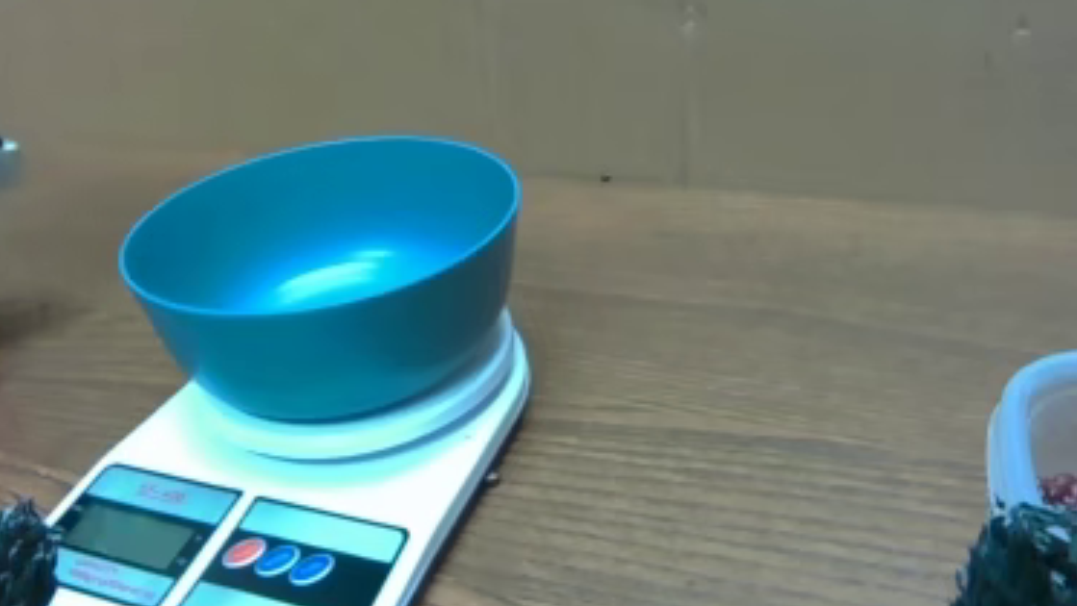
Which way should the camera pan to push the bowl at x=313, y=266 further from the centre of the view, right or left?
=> right
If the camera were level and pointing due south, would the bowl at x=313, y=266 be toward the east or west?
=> east
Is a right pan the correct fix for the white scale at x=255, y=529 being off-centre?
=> no
